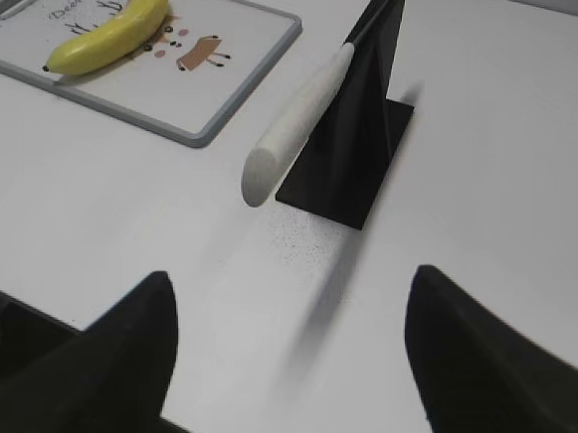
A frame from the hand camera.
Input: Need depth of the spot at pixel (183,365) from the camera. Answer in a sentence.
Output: From where the picture was taken, the spot at pixel (183,365) is about 33.3cm away.
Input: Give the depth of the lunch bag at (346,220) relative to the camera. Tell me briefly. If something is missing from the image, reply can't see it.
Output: can't see it
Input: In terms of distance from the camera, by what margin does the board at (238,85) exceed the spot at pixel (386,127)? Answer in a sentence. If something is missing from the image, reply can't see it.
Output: The depth gap between the spot at pixel (386,127) and the farther board at (238,85) is 8.5cm.
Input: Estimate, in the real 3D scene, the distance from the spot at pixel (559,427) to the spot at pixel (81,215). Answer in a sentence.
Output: Measured in 3D, the distance from the spot at pixel (559,427) to the spot at pixel (81,215) is 40.2cm.
